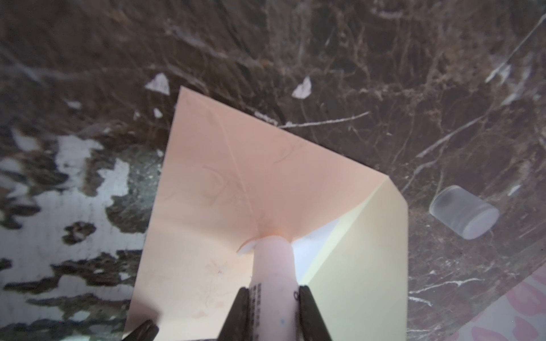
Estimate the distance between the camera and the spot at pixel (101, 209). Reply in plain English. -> Roughly 79 millimetres.
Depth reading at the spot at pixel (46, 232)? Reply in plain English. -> The camera is 78 millimetres from the spot at pixel (46, 232).
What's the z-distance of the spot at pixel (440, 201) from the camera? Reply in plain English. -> 137 millimetres, roughly.
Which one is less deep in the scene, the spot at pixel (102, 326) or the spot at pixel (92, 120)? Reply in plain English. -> Should be the spot at pixel (92, 120).
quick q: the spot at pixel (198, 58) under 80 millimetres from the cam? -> Yes
